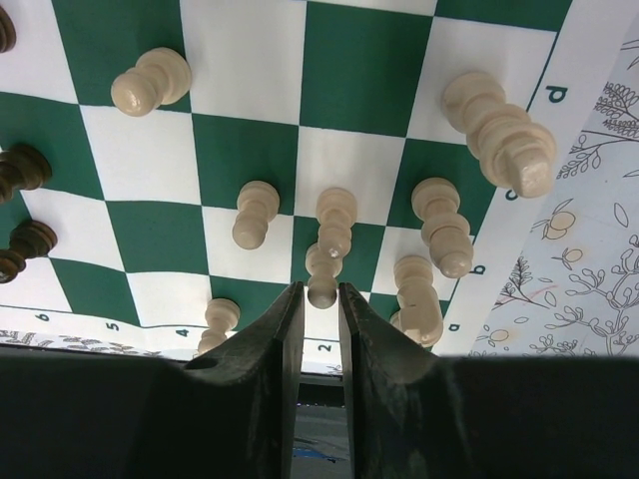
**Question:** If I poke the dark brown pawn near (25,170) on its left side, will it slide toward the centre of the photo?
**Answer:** Yes

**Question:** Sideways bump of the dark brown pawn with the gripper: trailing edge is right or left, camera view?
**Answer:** Right

